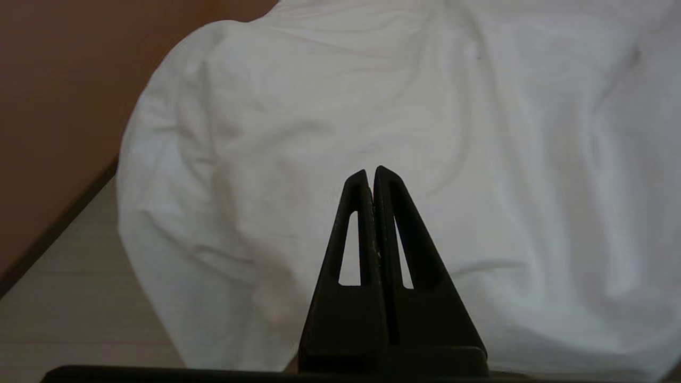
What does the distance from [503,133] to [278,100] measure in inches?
7.36

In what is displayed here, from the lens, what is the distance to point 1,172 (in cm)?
90.2

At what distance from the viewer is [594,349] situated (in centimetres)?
19.3

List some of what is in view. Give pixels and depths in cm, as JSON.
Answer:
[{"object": "duvet", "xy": [330, 133], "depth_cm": 26.2}, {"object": "floor", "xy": [69, 297], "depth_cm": 90.1}]

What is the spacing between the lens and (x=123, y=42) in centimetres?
134.6

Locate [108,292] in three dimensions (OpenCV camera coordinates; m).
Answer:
(-0.618, 0.255, 0.908)

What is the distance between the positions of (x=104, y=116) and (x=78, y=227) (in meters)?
0.432

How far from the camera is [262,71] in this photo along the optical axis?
30.3 cm

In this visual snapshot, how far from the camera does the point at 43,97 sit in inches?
40.02

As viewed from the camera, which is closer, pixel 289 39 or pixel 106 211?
pixel 289 39

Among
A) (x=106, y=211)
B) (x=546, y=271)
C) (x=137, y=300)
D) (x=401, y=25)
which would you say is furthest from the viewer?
(x=106, y=211)

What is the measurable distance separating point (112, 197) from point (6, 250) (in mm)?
317

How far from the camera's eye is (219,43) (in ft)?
1.078

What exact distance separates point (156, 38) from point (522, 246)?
180.3 cm

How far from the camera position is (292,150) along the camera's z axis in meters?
0.264

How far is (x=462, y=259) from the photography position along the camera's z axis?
0.210 metres

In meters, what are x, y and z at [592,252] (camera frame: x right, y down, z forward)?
(0.155, 0.035, 0.212)

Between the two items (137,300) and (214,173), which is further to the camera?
(137,300)
